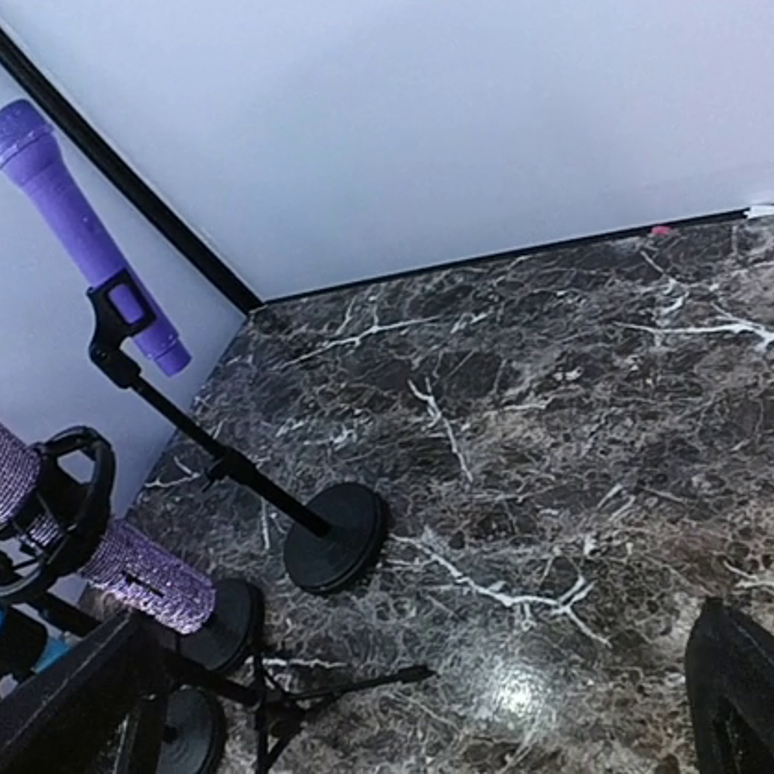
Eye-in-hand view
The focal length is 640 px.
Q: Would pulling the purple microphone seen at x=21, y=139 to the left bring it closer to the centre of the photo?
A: no
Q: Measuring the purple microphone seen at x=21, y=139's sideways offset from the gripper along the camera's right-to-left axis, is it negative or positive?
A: positive
